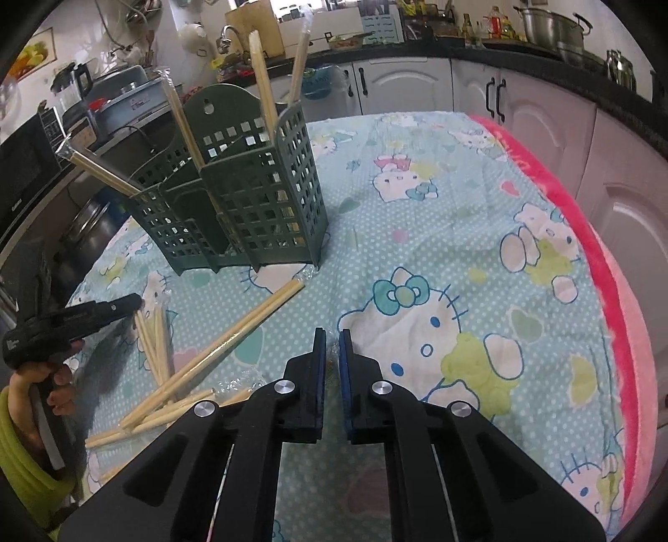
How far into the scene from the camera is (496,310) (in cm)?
14.7

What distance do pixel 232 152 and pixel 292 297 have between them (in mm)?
129

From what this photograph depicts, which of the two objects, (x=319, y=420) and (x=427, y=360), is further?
(x=427, y=360)

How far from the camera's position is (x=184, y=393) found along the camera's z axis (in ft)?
0.498

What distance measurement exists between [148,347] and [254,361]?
0.117m

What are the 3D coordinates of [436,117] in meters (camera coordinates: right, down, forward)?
(0.211, -0.312, 0.413)

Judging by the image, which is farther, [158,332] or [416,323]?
[158,332]

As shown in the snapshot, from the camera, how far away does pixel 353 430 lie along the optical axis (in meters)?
0.065

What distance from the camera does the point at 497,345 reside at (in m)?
0.131

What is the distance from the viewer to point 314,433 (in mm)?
65

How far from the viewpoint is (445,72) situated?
2.362 ft

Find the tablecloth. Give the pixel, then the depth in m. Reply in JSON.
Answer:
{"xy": [459, 233], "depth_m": 0.197}

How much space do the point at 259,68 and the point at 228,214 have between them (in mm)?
128

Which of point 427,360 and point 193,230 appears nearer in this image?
point 427,360

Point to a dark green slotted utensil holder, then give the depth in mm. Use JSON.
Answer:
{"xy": [246, 217], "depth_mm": 184}

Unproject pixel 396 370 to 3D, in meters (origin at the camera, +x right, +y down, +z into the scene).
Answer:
(0.038, 0.057, 0.140)

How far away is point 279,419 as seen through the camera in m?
0.067

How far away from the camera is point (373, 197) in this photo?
0.856 feet

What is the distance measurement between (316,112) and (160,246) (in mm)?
1010
